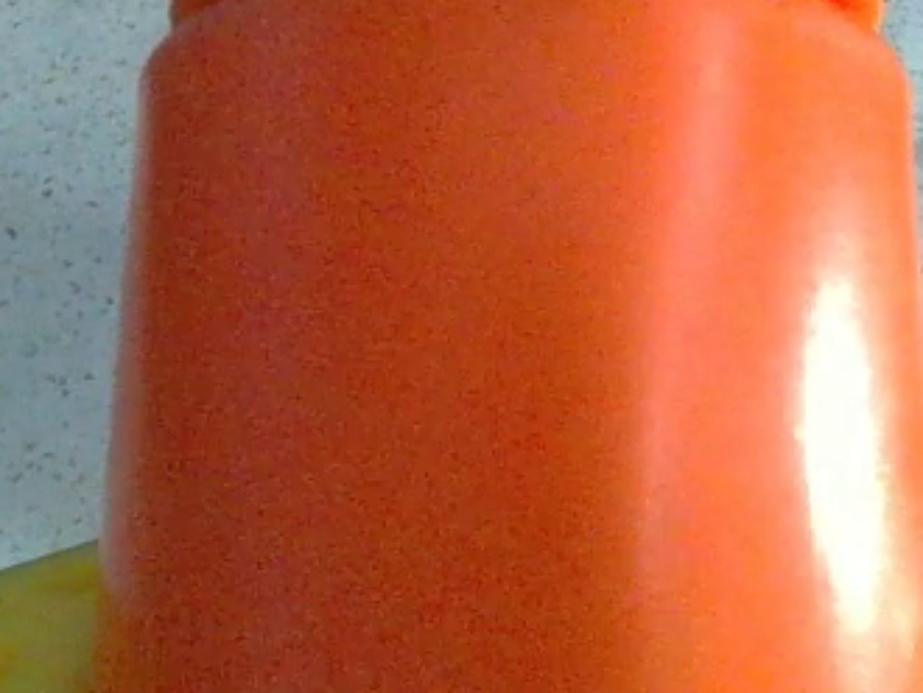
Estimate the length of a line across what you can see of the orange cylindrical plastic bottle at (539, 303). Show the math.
True size ~ 4.6 cm
Edges: (127, 303), (918, 303)
Apparent size = 918 - 127 = 791 px
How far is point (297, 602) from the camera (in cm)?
5.1
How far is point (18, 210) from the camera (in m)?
0.385
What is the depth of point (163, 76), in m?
0.063
